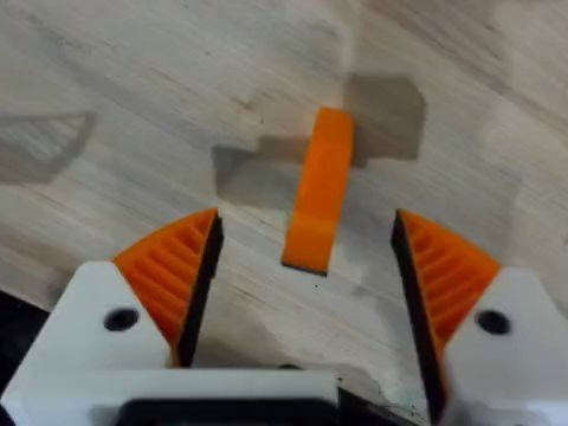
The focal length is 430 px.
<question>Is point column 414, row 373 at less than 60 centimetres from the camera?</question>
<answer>yes</answer>
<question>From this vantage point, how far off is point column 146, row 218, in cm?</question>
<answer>28.8</answer>
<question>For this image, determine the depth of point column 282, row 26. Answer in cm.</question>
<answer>21.8</answer>
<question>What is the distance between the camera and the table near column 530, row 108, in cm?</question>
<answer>22.0</answer>
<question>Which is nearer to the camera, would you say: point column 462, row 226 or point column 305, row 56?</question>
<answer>point column 305, row 56</answer>
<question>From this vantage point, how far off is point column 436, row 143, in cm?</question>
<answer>23.6</answer>
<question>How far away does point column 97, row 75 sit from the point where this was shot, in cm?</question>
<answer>24.4</answer>
